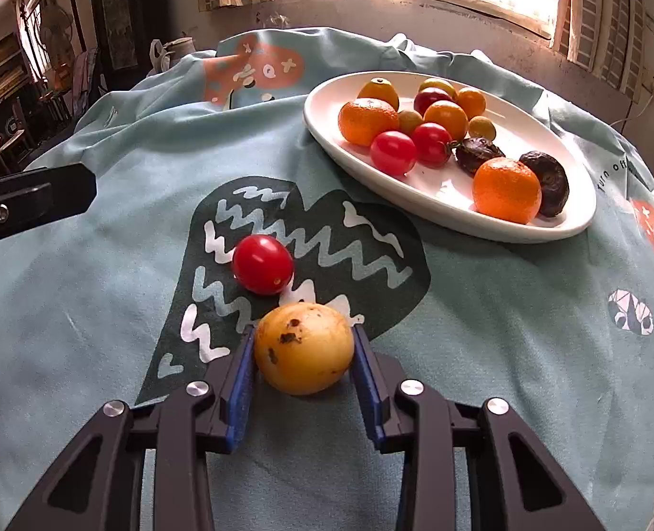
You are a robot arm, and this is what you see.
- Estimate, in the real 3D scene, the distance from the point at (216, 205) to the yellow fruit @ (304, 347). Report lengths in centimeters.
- 12.0 cm
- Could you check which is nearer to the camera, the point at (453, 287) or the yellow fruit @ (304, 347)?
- The yellow fruit @ (304, 347)
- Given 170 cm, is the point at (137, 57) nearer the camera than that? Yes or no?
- Yes
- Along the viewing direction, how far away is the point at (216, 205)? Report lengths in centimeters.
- 17.2 cm
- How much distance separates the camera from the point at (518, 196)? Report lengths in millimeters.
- 136 mm
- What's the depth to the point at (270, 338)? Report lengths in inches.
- 3.9 in
